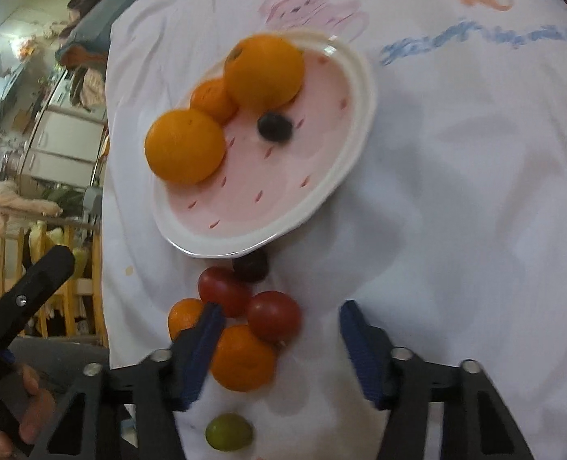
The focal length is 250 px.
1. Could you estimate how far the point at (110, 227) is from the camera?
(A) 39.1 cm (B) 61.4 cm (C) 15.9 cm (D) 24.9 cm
(D) 24.9 cm
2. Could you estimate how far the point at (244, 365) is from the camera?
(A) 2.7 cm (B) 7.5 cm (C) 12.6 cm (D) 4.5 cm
(C) 12.6 cm
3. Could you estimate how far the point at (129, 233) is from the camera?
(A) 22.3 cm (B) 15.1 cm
(A) 22.3 cm
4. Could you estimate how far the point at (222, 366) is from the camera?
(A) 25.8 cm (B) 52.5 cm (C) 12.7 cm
(C) 12.7 cm
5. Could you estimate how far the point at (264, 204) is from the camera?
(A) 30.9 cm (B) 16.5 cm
(B) 16.5 cm
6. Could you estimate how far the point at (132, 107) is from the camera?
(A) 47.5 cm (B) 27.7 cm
(B) 27.7 cm
